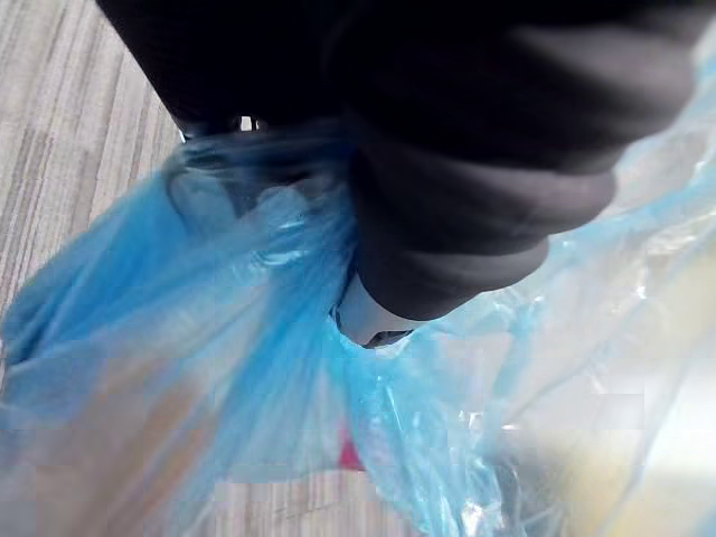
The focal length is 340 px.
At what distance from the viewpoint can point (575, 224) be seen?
2.57 inches

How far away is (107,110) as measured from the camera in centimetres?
57.4

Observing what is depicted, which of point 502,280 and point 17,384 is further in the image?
point 17,384

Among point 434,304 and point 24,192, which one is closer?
point 434,304

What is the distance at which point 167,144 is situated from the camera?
63.5 cm

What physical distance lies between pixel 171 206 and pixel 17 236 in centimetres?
56.4

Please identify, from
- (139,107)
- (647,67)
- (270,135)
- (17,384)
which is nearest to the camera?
(647,67)

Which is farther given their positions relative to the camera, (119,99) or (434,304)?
(119,99)

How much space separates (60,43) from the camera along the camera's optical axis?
21.14 inches

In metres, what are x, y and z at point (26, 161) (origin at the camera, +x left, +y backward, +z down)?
(0.494, -0.486, -0.171)

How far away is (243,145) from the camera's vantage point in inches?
3.95

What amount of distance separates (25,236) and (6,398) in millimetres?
473

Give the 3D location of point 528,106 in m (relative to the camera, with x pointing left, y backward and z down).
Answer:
(-0.025, -0.051, -0.026)

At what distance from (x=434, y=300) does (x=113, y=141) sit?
0.704 meters

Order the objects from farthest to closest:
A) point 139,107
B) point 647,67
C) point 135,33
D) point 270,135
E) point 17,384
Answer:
point 139,107 → point 17,384 → point 270,135 → point 135,33 → point 647,67

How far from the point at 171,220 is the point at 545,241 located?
105 millimetres

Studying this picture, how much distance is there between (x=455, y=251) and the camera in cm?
7.1

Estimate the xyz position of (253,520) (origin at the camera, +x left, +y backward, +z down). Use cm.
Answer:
(21.9, -65.6, 46.8)

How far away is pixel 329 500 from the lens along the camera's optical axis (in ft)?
2.638

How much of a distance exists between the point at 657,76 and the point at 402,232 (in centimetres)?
4.6

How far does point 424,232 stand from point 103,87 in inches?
29.67

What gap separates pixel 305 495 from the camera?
2.482ft

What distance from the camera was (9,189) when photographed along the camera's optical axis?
0.468 meters
